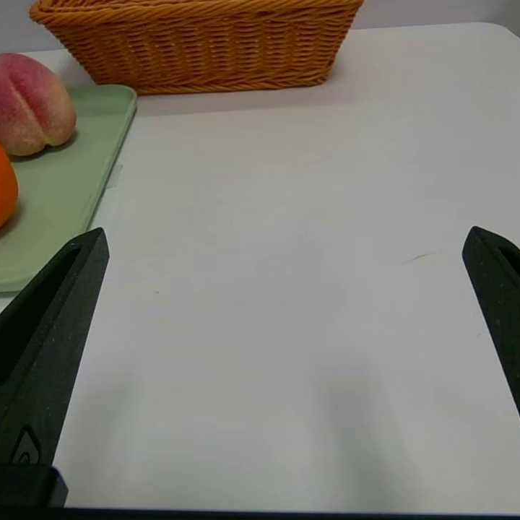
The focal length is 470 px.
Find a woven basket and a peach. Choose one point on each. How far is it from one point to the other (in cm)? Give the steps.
Woven basket: at (157, 45), depth ≈ 40.5 cm
Peach: at (19, 98), depth ≈ 33.6 cm
Offset in the image plane ≈ 11.1 cm
Depth offset = 40.5 − 33.6 = 6.9 cm
Total distance = √(offset in the image plane² + depth offset²) = √(11.1² + 6.9²) = 13.1 cm
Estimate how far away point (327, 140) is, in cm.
37.1
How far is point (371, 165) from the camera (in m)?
0.339
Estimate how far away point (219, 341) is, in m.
0.226
